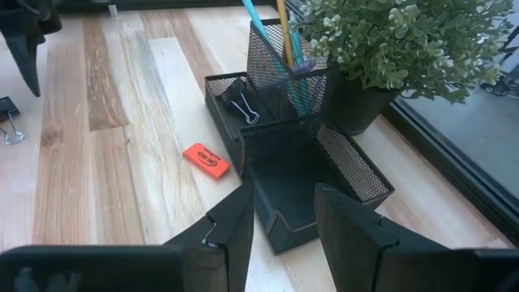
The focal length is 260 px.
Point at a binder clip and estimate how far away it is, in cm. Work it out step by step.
Position in the image: (235, 92)
Endpoints: (228, 87), (258, 116)
Apparent span = √((258 - 228)² + (116 - 87)²) = 42 px
True span ≈ 5.1 cm
Distance from the camera = focal length · true span / apparent span = 260 · 5.1 / 42 = 31.6 cm
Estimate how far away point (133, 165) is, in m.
0.258
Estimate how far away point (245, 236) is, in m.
0.080
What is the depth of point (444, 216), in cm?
27.0
